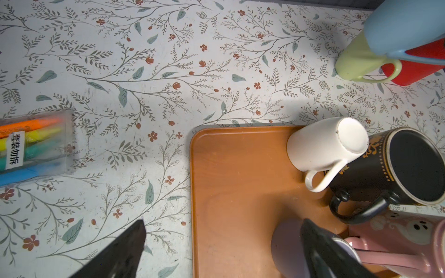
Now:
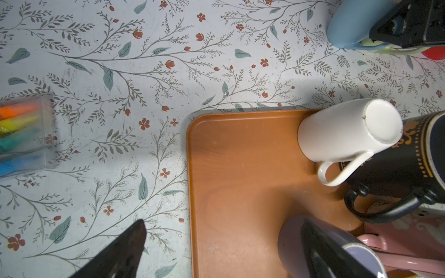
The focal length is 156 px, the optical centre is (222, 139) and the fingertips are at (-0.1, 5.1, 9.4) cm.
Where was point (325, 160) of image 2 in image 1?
[310, 169]
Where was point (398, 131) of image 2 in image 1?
[365, 144]
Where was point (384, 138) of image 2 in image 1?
[354, 149]
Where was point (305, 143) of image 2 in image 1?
[293, 155]
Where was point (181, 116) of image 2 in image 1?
[185, 129]
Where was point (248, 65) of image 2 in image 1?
[243, 88]
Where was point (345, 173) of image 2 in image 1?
[327, 180]
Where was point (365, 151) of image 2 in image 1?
[340, 160]
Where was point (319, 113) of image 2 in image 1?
[304, 128]
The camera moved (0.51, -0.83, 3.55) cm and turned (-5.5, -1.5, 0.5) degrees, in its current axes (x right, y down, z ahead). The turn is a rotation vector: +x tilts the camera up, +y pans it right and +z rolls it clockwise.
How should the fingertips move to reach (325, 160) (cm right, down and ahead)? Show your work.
Match in image 1: (310, 169)
Lens distortion: small, but non-square pixels can throw off triangulation
Depth ≈ 24.7 cm
Right of the camera = (x − centre x) × depth / focal length = (325 − 222) × 24.7 / 156 = 16.3 cm
Down from the camera = (y − centre y) × depth / focal length = (160 − 139) × 24.7 / 156 = 3.3 cm
Offset = (right, down, depth) − fingertips = (16.3, 3.3, 24.7) − (-0.1, 5.1, 9.4) = (16.4, -1.8, 15.3) cm
Would the fingertips close on that exact spot? no
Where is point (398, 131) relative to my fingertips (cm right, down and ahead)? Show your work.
Match in image 1: (365, 144)
Lens distortion: small
Without the rotation = (365, 144) rotated by (5.5, 1.5, -0.5) degrees = (373, 128)
Shift in x = 373 − 398 = -25 px
Pixels from centre = 373 − 222 = 151 px
Depth = (focal length × move right − pixels from centre × move ahead) / shift = (156 × 0.51 − 151 × 3.55) / (-25) = (79.56 − 536.05) / (-25) = -456.49 / (-25) = 18.3 cm
Right of the camera = (x − centre x) × depth / focal length = (398 − 222) × 18.3 / 156 = 20.6 cm
Down from the camera = (y − centre y) × depth / focal length = (131 − 139) × 18.3 / 156 = -0.9 cm
Offset = (right, down, depth) − fingertips = (20.6, -0.9, 18.3) − (-0.1, 5.1, 9.4) = (20.7, -6.0, 8.9) cm
Would the fingertips close on that exact spot? no
